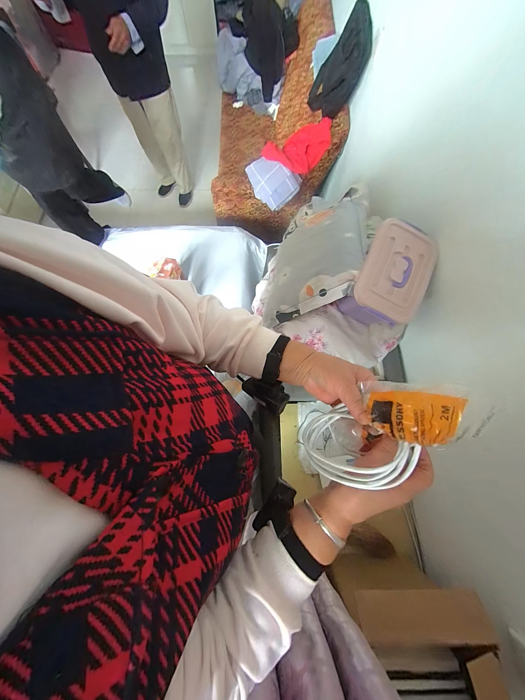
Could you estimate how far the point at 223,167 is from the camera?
1478 mm

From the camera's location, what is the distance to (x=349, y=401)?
26.5cm

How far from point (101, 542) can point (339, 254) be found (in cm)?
71.1

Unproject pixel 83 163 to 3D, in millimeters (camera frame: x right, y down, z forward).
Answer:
(-770, -802, 1022)

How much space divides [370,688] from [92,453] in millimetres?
434

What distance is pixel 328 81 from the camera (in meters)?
1.121

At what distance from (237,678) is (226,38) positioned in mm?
2548

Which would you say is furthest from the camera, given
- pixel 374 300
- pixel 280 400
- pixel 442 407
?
pixel 374 300

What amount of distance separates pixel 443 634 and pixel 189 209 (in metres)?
2.199

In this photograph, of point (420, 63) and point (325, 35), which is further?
point (325, 35)

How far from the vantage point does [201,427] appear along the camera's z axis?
215 millimetres

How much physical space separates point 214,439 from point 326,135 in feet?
4.742

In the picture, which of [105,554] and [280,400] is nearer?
[105,554]

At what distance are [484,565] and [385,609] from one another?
0.366 m

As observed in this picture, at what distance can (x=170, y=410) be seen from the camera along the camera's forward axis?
18.7 cm

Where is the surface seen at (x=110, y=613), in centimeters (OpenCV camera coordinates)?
(-7.7, 13.3, 12.0)

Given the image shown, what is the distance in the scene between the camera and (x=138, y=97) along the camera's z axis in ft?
3.918

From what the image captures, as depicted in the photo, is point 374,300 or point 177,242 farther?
point 177,242

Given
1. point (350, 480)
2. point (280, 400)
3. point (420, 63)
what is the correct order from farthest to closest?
point (420, 63) → point (280, 400) → point (350, 480)

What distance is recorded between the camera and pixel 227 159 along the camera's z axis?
1.495 metres

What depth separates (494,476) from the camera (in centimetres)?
68.2

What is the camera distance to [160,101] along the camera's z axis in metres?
1.194

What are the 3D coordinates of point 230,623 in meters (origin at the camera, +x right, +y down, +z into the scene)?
(-0.029, 0.253, 0.220)
